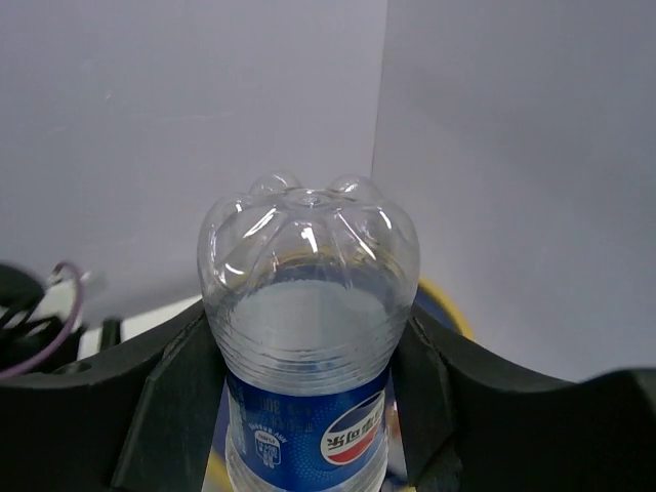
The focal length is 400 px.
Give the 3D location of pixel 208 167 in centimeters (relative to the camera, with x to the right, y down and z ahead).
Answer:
(-19.2, -13.5, 64.2)

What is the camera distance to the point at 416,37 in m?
0.58

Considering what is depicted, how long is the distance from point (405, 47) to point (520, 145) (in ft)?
0.84

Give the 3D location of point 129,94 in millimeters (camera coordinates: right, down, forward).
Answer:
(-264, -209, 528)

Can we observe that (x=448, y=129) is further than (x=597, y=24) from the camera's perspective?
Yes

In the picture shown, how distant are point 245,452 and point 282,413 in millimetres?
14

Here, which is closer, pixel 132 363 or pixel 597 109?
pixel 132 363

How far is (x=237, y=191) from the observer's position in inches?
27.28

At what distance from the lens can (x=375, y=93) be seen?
0.70m

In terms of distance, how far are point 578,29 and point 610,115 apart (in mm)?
91

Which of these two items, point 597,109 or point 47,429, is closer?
point 47,429

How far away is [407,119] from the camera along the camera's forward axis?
659 mm

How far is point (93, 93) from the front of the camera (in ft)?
1.67

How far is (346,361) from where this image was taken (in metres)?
0.11

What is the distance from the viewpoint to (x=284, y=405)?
10.5 cm

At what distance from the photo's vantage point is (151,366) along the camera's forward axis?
3.13 inches

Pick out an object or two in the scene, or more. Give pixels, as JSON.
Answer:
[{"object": "blue-labelled bottle", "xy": [308, 308]}]

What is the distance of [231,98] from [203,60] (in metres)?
0.07
